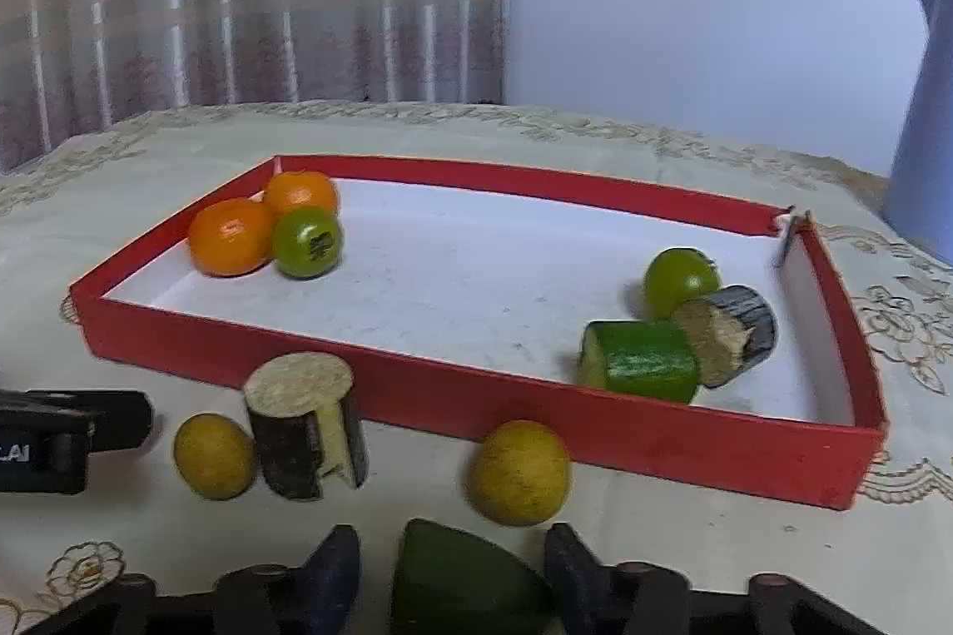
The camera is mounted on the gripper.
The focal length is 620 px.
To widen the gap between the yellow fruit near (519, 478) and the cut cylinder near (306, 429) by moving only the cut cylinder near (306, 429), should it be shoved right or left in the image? Left.
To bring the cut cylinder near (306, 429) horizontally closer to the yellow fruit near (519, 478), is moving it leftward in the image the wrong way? Yes.
